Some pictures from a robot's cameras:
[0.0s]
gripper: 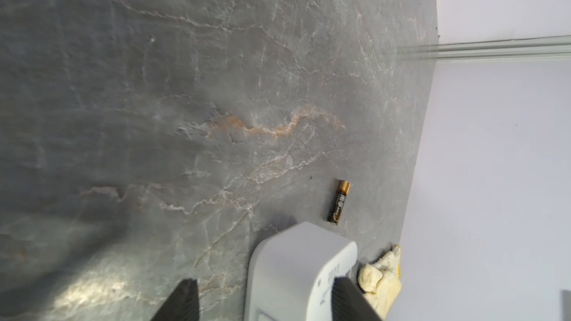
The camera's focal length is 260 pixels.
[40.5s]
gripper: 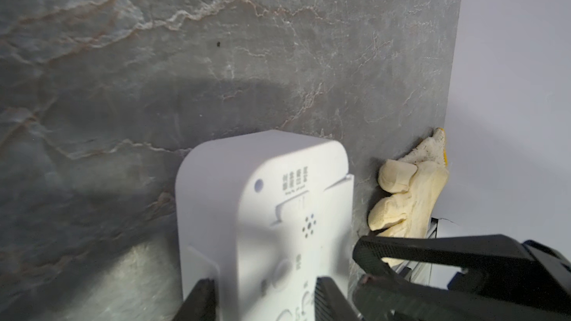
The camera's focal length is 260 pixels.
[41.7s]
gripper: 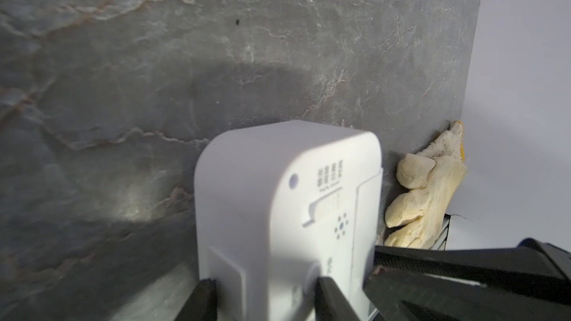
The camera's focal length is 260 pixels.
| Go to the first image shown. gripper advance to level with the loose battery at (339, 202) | 14.8 cm. |
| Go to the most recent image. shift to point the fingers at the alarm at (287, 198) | Right by 0.8 cm / up by 4.2 cm. |
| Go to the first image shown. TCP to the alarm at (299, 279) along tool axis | 3.6 cm. |
